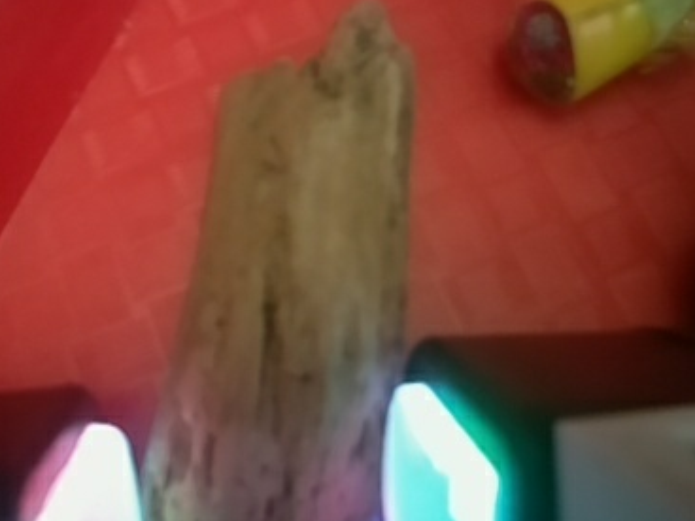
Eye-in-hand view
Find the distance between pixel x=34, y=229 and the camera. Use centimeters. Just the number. 7
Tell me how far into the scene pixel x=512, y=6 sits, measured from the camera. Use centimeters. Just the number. 8
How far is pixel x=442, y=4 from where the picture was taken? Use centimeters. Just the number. 8
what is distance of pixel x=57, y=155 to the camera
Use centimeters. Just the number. 7
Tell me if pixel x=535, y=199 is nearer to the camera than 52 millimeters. no
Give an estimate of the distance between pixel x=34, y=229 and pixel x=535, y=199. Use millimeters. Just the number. 57
